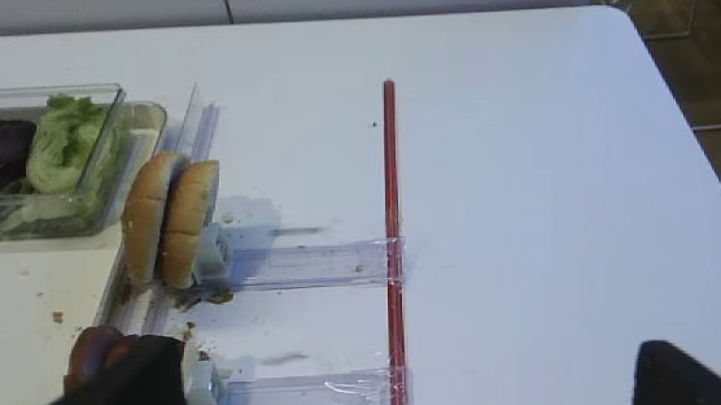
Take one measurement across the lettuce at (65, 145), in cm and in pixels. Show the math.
Actual size ≈ 4.9 cm
Endpoints: (36, 132), (88, 156)
Apparent size = √((88 − 36)² + (156 − 132)²) = 57 px
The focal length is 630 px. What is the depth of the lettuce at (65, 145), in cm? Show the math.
Distance from the camera = focal length × actual size ÷ apparent size = 630 × 4.9 ÷ 57 = 54.2 cm
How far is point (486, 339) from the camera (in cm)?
42.9
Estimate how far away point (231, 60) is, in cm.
65.6
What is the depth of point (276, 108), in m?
0.601
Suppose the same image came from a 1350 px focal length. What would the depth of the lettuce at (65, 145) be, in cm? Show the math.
Distance from the camera = focal length × actual size ÷ apparent size = 1350 × 4.9 ÷ 57 = 116.1 cm
